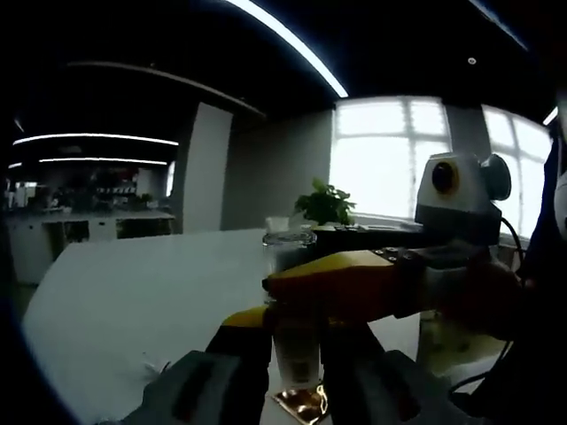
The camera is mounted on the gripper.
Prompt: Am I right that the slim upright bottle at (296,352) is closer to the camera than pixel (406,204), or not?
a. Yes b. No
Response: a

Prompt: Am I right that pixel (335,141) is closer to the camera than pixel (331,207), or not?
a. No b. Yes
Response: a

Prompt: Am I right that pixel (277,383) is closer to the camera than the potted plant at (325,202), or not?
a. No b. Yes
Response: b

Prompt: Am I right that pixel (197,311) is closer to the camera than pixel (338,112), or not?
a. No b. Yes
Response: b

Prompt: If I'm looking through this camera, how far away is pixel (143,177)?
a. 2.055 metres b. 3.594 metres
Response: b

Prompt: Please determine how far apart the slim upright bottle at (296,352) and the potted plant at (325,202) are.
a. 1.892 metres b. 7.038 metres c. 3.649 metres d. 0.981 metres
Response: d

